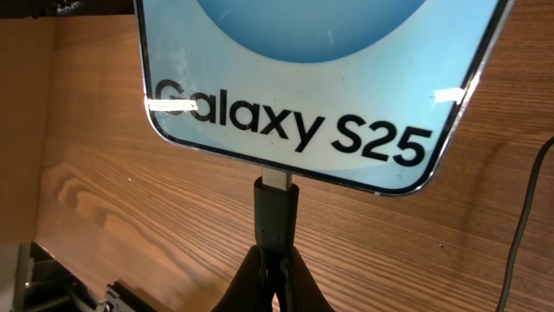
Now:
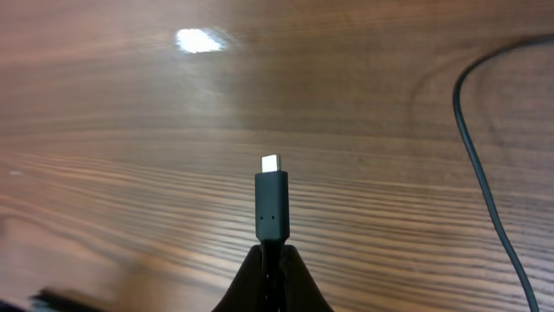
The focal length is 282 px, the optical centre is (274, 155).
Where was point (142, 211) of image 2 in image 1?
[227, 238]
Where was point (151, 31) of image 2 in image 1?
hidden
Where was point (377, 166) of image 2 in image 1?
[458, 257]
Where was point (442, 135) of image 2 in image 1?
[530, 246]
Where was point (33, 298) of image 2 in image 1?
[110, 286]
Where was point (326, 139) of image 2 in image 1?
[413, 221]
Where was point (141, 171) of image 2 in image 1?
[237, 205]
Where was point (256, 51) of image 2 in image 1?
hidden
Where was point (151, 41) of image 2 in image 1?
hidden
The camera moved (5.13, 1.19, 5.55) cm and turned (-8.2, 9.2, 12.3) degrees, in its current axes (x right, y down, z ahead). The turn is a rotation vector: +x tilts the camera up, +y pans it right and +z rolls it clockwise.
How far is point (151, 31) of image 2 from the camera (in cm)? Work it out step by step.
Match in image 1: hidden, so can't triangulate
Depth by eye: about 27.9 cm
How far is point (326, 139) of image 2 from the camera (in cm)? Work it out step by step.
Match in image 1: (413, 221)
Lens distortion: small
Corrected for the turn = (413, 221) rotated by (8.2, -9.2, -12.3) degrees = (365, 153)
Shift in x = 365 - 326 = 39 px
Pixels from centre = 365 - 274 = 91 px
Depth = (focal length * move right - pixels from centre * move ahead) / shift = (282 * 5.13 - 91 * 5.55) / 39 = (1446.66 - 505.05) / 39 = 941.61 / 39 = 24.1 cm
